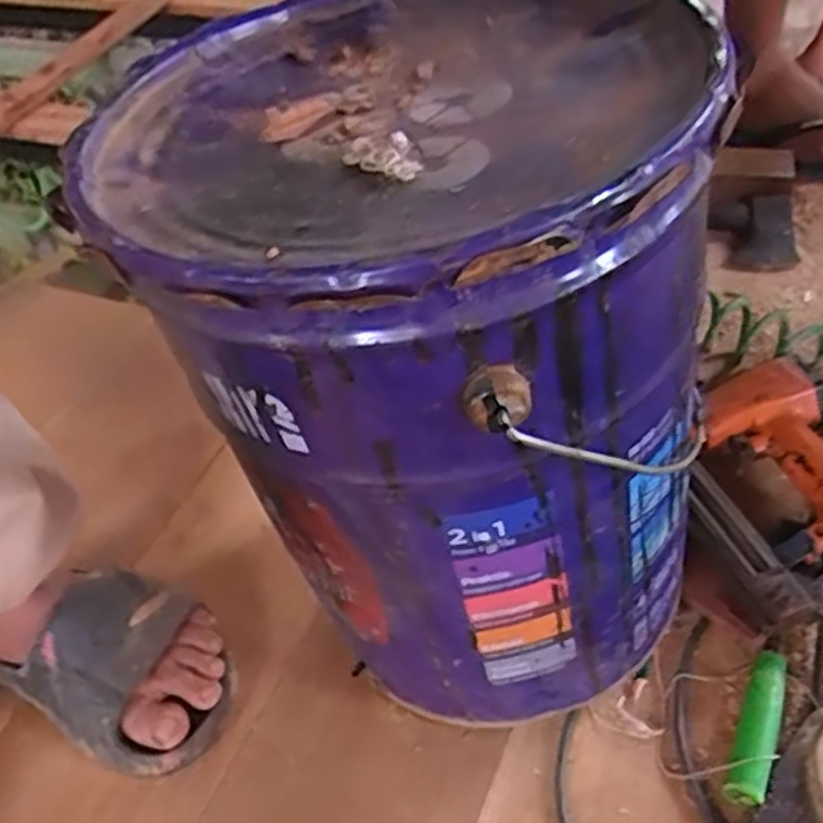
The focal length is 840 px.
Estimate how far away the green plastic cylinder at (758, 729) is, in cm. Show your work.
Edge pixels: (774, 652), (743, 806)
True size ~ 10.3 cm
Apparent size = sqrt((774 - 743)**2 + (806 - 652)**2) = 157 px
Depth = focal length * true size / apparent size = 840 * 10.3 / 157 = 55.1 cm
